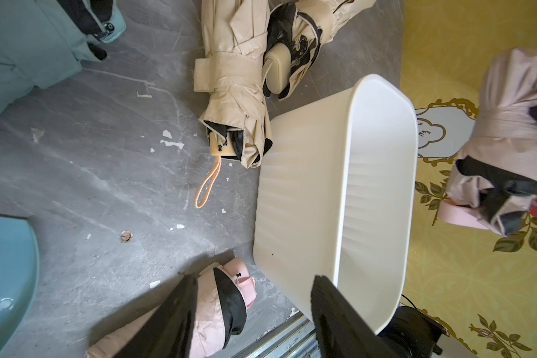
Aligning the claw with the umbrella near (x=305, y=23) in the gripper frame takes 6.4 centimeters to the right and 13.1 centimeters up.
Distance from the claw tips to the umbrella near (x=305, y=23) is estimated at 27.1 centimeters.
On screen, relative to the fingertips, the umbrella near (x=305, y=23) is higher.
